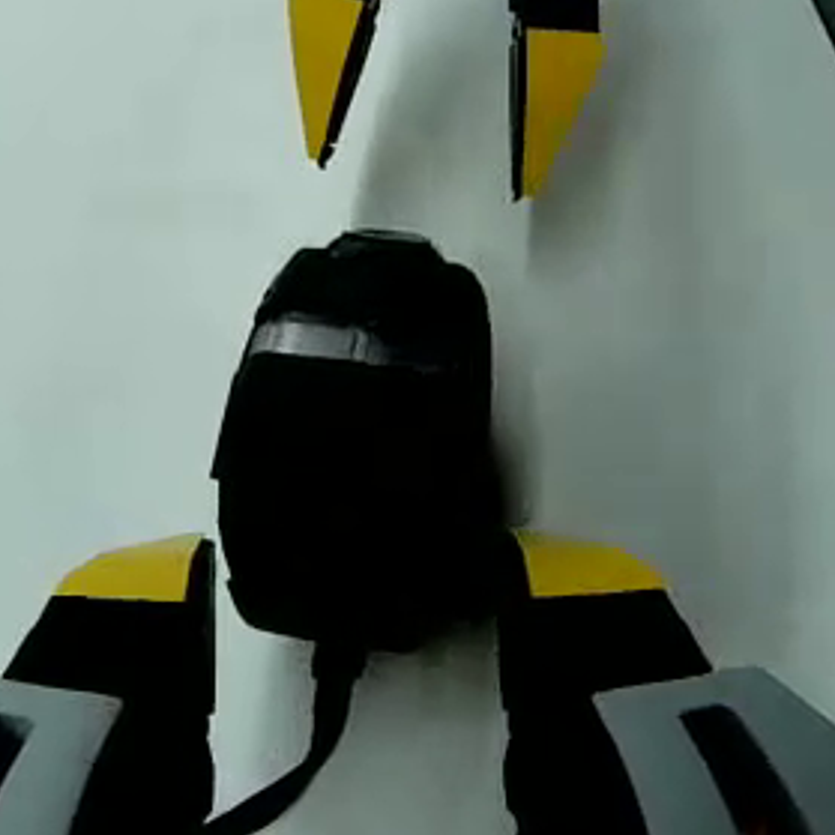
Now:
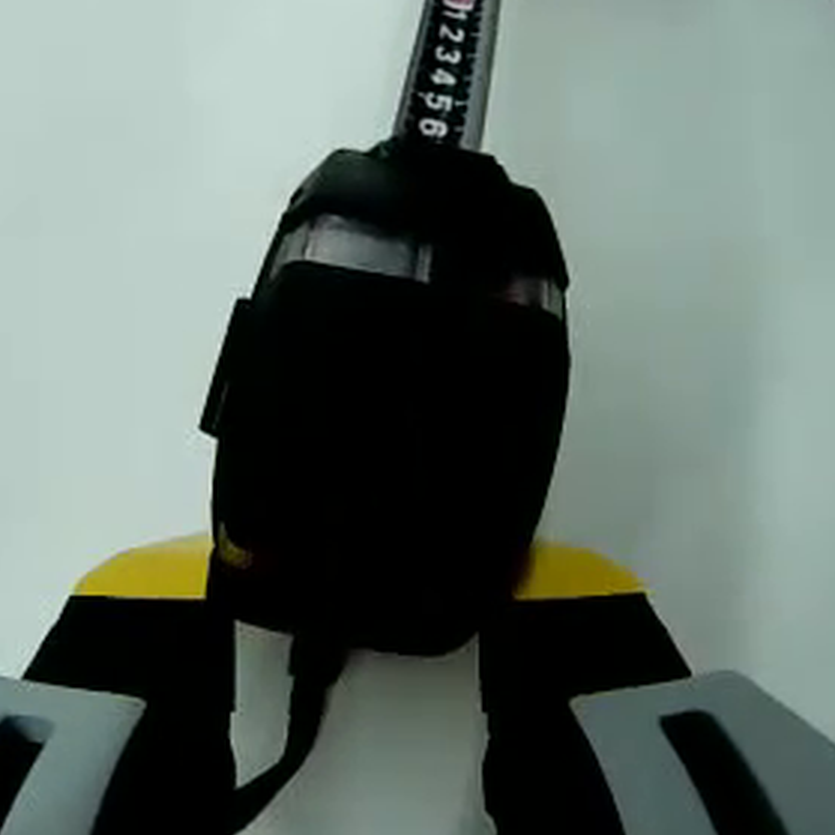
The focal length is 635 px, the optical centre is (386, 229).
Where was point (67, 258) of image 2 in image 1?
[106, 320]
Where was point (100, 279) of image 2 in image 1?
[136, 337]
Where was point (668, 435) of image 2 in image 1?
[667, 441]
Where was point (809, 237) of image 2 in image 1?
[802, 239]
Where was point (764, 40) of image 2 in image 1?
[748, 51]
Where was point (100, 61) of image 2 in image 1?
[123, 140]
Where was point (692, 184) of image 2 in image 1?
[680, 201]
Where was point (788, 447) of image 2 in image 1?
[791, 443]
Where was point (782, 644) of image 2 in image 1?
[799, 636]
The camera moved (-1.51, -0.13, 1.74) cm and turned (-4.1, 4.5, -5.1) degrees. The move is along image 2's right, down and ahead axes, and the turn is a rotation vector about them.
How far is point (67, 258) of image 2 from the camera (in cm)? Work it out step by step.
In image 1: (106, 320)
Lens distortion: too large to triangulate
Depth ≈ 16.9 cm
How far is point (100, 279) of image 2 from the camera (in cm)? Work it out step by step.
In image 1: (136, 337)
Lens distortion: too large to triangulate
Depth ≈ 16.7 cm
